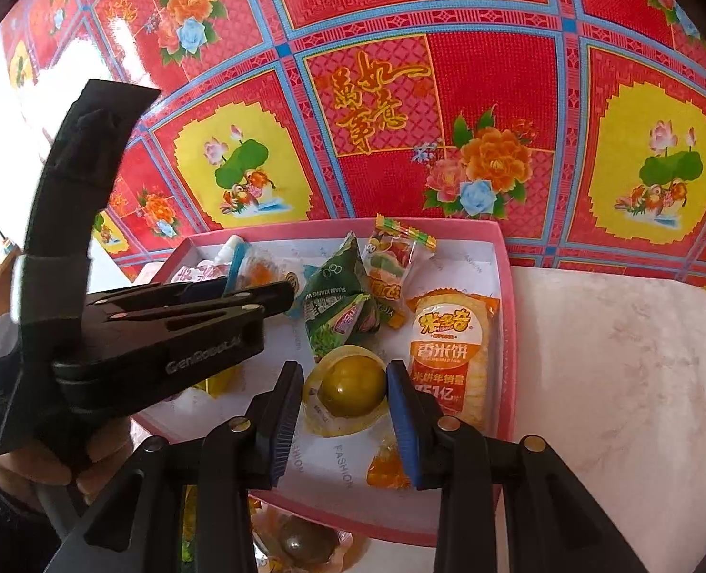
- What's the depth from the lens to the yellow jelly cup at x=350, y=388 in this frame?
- Roughly 10.4 centimeters.
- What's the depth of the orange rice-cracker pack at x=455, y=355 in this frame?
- Roughly 12.1 centimeters.
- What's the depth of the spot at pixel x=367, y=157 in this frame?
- Roughly 16.0 centimeters.
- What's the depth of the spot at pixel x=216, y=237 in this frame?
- Roughly 24.6 centimeters.
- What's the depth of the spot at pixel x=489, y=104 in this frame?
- Roughly 11.4 centimeters.
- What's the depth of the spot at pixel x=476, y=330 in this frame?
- Roughly 12.7 centimeters.
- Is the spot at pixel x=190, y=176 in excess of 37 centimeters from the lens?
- no
